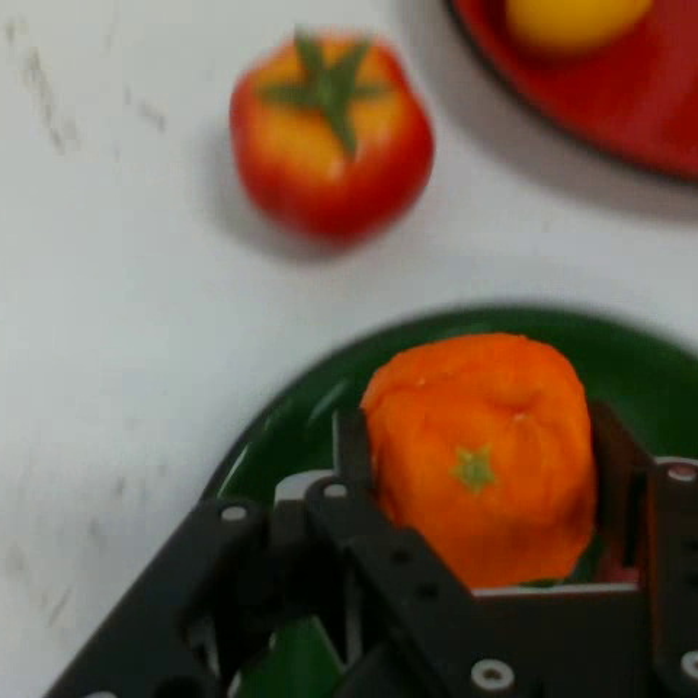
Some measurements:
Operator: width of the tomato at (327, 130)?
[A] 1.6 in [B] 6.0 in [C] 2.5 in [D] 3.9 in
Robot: C
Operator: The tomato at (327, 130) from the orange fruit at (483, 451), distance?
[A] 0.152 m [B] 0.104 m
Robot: A
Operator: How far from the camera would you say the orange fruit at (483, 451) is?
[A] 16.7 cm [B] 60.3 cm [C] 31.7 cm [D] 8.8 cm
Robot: A
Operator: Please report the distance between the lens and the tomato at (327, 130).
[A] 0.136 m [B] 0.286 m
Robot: B
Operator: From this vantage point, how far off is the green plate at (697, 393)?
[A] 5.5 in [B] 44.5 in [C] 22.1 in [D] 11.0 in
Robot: D
